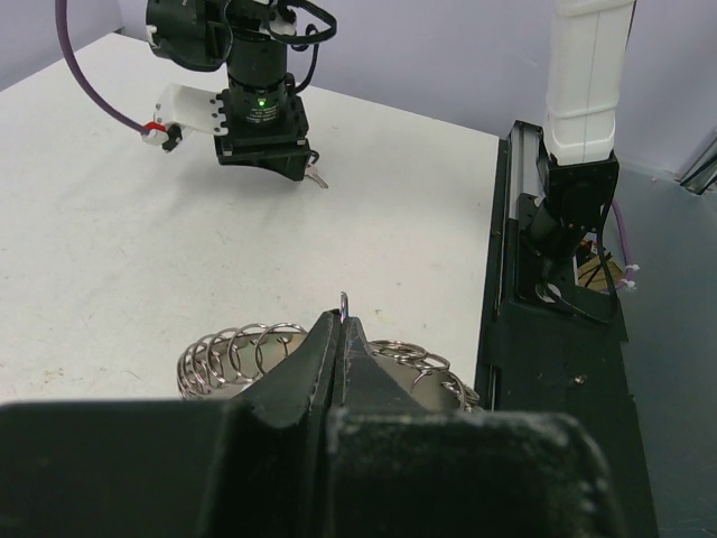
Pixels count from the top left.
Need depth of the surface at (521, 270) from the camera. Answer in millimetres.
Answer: Roughly 509 mm
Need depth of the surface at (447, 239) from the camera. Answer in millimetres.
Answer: Roughly 538 mm
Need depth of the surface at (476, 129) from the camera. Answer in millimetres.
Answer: Roughly 776 mm
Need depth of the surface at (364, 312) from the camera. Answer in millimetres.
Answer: Roughly 448 mm
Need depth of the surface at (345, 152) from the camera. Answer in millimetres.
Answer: Roughly 625 mm
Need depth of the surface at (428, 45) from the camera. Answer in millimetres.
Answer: Roughly 700 mm
